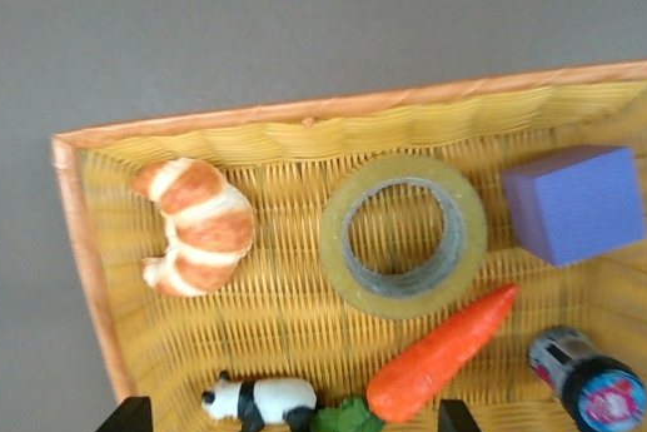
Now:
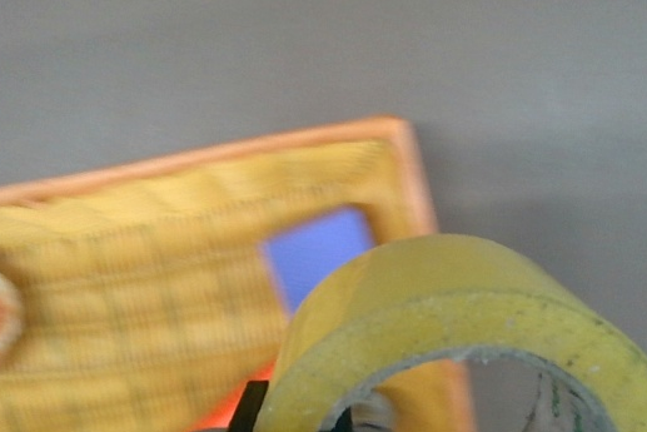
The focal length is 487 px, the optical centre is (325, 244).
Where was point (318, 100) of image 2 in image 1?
[562, 43]
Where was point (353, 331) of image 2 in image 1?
out of view
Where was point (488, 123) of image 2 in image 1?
out of view
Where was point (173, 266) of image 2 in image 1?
[400, 197]
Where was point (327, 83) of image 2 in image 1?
[573, 25]
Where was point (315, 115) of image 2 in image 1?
[557, 58]
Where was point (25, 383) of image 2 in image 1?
[243, 302]
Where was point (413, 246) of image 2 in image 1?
out of view
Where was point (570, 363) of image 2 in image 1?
out of view
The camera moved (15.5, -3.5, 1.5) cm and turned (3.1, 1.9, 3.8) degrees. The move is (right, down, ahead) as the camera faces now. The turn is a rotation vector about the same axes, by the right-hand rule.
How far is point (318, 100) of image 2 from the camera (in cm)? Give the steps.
Same point in image 1: (562, 43)
Lens distortion: small
With the camera's turn undone = (562, 43) rotated by (-3.1, -1.9, -3.8) degrees = (525, 62)
Disparity in x = 525 - 318 = 207 px
Pixels from centre = 525 - 325 = 200 px
Depth = (focal length · move right - pixels from centre · move ahead) / disparity = (487 · 15.5 - 200 · 1.5) / 207 = (7548.5 - 300) / 207 = 7248.5 / 207 = 35.0 cm
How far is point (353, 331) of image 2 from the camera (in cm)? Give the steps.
Same point in image 1: out of view, so can't triangulate
Depth ≈ 11.3 cm
